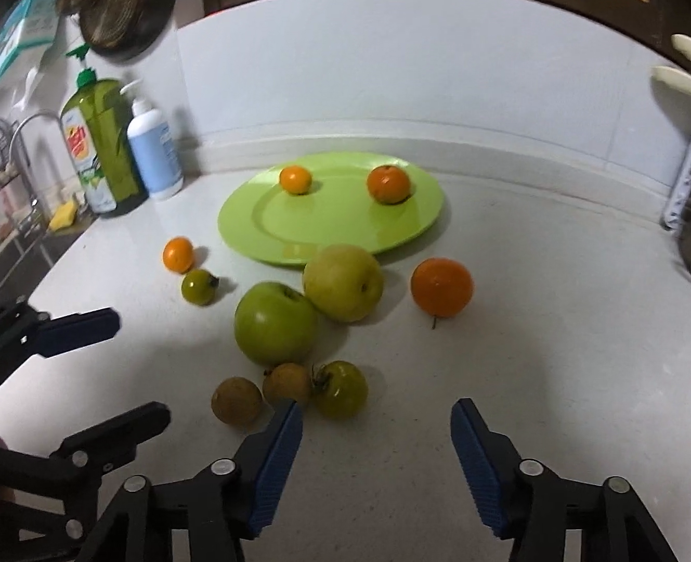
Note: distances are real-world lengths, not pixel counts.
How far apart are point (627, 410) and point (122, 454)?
276 millimetres

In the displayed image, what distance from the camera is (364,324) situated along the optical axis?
0.682 feet

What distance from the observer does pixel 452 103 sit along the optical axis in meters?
0.327

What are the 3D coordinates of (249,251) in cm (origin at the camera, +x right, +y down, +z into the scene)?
(-7.7, -2.5, 24.9)

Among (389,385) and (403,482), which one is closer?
(403,482)

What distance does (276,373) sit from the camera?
0.157m

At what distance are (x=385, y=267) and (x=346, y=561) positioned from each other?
201mm

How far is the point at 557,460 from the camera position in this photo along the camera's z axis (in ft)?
0.407

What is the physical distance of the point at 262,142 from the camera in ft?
1.334

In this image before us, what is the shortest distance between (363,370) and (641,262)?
32.5 centimetres

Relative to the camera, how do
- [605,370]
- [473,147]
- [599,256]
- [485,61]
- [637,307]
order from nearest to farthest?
[605,370] → [637,307] → [599,256] → [485,61] → [473,147]

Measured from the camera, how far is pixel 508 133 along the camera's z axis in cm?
33.0

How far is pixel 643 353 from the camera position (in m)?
0.161

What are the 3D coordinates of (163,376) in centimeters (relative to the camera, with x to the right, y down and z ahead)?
(-12.8, 6.1, 18.9)

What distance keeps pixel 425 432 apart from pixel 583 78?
41.2cm

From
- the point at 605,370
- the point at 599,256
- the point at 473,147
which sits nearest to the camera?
the point at 605,370

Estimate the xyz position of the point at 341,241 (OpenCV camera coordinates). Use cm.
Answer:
(-0.4, -3.3, 26.7)

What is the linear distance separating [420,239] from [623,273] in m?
0.211

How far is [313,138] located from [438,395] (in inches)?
13.70

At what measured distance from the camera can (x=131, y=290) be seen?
0.866ft

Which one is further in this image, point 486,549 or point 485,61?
point 485,61

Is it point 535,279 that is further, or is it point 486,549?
point 535,279

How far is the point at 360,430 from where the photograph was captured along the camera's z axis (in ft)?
0.508
